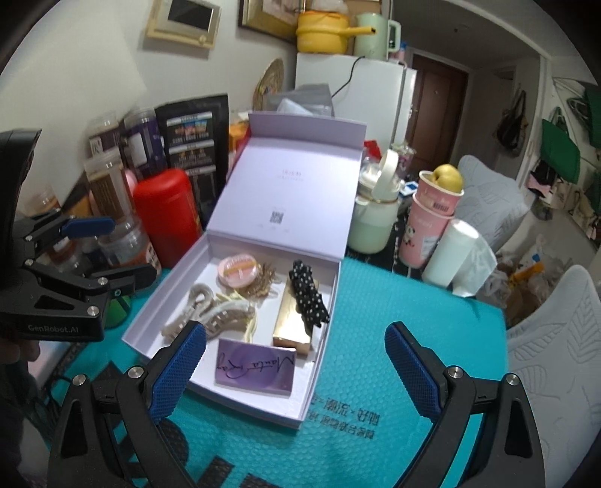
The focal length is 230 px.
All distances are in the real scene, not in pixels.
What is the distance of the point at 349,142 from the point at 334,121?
0.164 feet

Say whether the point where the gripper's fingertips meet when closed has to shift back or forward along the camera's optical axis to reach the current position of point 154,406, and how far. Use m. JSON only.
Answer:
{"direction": "back", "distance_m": 0.074}

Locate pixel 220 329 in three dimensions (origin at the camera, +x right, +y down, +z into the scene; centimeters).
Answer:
(-9.8, 9.6, 28.1)

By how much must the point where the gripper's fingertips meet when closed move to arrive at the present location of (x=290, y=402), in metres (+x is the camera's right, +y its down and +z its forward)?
(-0.007, 0.128, 0.095)

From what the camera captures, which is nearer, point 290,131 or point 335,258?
point 335,258

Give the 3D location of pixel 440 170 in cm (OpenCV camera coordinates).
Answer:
(23.0, -13.7, 29.6)

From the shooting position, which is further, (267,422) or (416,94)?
(416,94)

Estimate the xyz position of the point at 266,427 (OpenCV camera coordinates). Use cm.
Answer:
(-3.2, 18.7, 20.0)

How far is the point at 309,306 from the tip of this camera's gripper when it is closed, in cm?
12.9

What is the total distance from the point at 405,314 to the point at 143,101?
0.67m

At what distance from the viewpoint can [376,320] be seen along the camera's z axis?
314 millimetres

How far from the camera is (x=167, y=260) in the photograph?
1.155 feet

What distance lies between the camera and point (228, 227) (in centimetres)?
35.3

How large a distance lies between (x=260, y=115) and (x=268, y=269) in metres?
0.29

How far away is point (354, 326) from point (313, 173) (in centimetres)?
25.1

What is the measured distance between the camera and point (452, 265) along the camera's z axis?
33.9 cm

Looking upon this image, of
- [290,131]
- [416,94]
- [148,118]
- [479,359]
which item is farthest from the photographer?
[416,94]

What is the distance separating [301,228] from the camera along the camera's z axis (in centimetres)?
34.1

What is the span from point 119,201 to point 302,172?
0.29 metres

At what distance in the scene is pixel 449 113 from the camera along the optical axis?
2.39 metres

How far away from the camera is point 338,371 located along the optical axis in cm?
25.7

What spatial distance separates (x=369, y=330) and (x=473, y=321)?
20.4 centimetres

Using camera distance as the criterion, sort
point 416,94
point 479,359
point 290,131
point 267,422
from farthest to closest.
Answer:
1. point 416,94
2. point 290,131
3. point 479,359
4. point 267,422

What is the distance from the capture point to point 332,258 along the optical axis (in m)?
0.32

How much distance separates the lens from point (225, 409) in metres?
0.21

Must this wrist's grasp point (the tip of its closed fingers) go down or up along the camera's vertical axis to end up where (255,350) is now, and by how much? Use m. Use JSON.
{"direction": "down", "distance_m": 0.067}

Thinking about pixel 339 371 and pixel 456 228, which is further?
pixel 456 228
